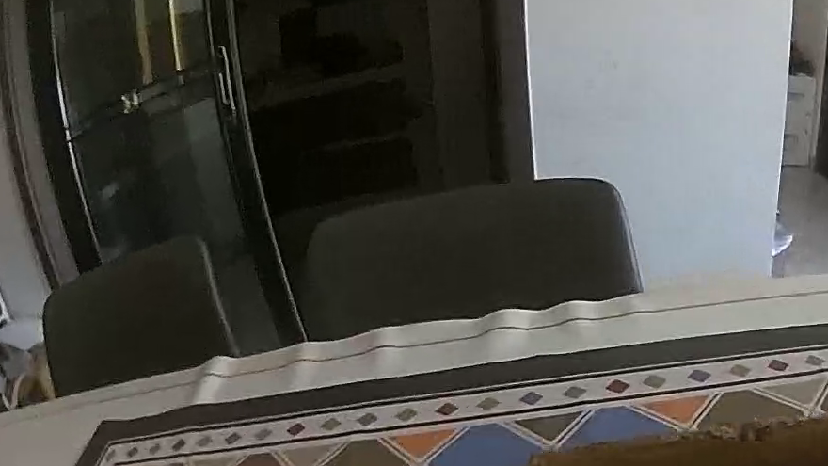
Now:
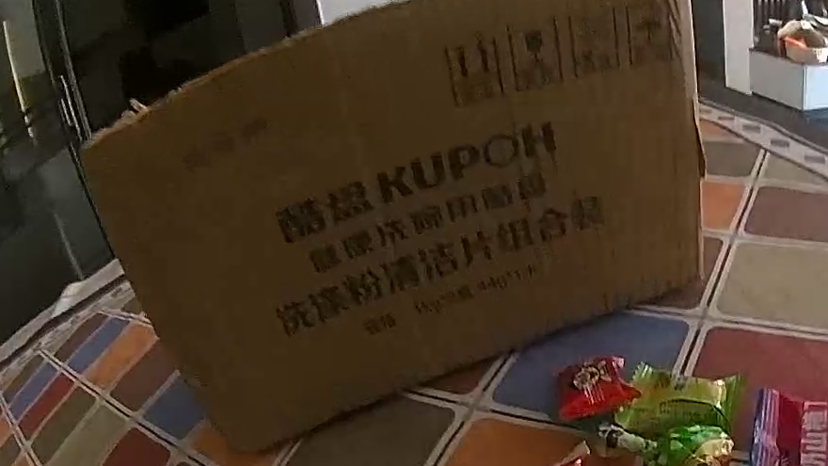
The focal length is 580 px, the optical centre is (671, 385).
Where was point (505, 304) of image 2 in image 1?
out of view
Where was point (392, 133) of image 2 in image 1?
out of view
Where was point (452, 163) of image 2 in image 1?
out of view
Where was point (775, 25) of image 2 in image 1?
out of view
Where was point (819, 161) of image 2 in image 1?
out of view
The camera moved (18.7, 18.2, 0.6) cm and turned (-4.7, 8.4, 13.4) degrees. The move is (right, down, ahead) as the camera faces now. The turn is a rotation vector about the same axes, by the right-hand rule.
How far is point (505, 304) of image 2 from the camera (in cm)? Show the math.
Match in image 1: out of view, so can't triangulate
Depth by eye ≈ 22.5 cm
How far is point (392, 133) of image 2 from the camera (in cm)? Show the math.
Match in image 1: out of view, so can't triangulate
Depth by eye ≈ 16.1 cm
